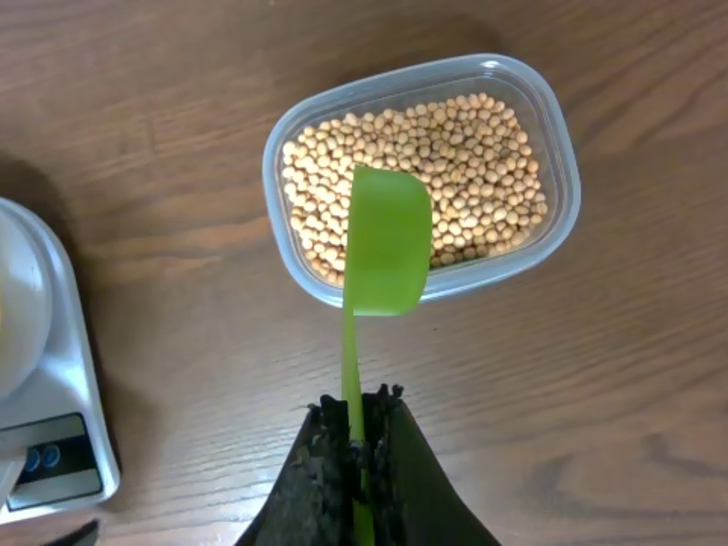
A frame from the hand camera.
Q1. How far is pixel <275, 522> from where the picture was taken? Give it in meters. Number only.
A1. 0.060

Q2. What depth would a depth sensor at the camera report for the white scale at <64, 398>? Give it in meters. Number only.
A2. 0.308

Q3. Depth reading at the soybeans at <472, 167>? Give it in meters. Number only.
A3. 0.280

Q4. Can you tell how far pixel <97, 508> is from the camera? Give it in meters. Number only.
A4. 0.326

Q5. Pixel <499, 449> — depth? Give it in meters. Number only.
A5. 0.321

